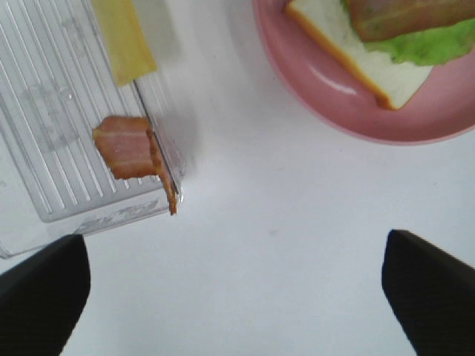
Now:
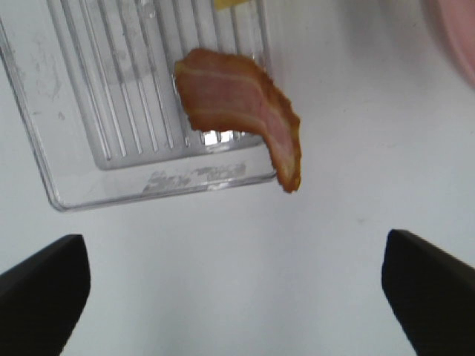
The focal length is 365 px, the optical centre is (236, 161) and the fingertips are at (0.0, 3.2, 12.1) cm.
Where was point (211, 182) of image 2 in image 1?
[128, 218]
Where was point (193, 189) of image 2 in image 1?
[112, 225]
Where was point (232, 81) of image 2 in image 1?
[141, 137]
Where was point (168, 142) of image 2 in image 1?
[98, 192]
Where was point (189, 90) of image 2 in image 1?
[107, 148]
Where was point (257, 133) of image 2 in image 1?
[157, 173]
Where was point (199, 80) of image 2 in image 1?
[114, 140]
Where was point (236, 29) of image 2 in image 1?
[138, 98]
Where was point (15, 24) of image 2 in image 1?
out of view
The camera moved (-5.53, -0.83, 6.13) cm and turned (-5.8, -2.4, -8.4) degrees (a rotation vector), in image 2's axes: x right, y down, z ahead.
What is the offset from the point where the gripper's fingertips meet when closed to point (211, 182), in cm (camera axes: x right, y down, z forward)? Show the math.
In image 1: (128, 218)
Lens distortion: small
With the camera's turn undone = (128, 218) rotated by (5.8, 2.4, 8.4) degrees = (141, 165)
Disparity in x = 141 - 211 = -70 px
Pixels from centre = 141 - 236 = -95 px
Depth = (focal length * move right - pixels from centre * move ahead) / disparity = (365 * (-5.53) - (-95) * 6.13) / (-70) = (-2018.45 - (-582.35)) / (-70) = -1436.1 / (-70) = 20.5 cm
Right of the camera = (x - centre x) * depth / focal length = (211 - 236) * 20.5 / 365 = -1.4 cm
Down from the camera = (y - centre y) * depth / focal length = (182 - 161) * 20.5 / 365 = 1.2 cm
Offset = (right, down, depth) - fingertips = (-1.4, 1.2, 20.5) - (0.0, 3.2, 12.1) = (-1.4, -2.0, 8.4) cm
Would closing now pinch that exact spot? no
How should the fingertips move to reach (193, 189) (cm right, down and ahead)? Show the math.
In image 1: (112, 225)
Lens distortion: small
With the camera's turn undone = (112, 225) rotated by (5.8, 2.4, 8.4) degrees = (125, 170)
Disparity in x = 125 - 193 = -68 px
Pixels from centre = 125 - 236 = -111 px
Depth = (focal length * move right - pixels from centre * move ahead) / disparity = (365 * (-5.53) - (-111) * 6.13) / (-68) = (-2018.45 - (-680.43)) / (-68) = -1338.02 / (-68) = 19.7 cm
Right of the camera = (x - centre x) * depth / focal length = (193 - 236) * 19.7 / 365 = -2.3 cm
Down from the camera = (y - centre y) * depth / focal length = (189 - 161) * 19.7 / 365 = 1.5 cm
Offset = (right, down, depth) - fingertips = (-2.3, 1.5, 19.7) - (0.0, 3.2, 12.1) = (-2.3, -1.7, 7.6) cm
Would closing now pinch that exact spot? no
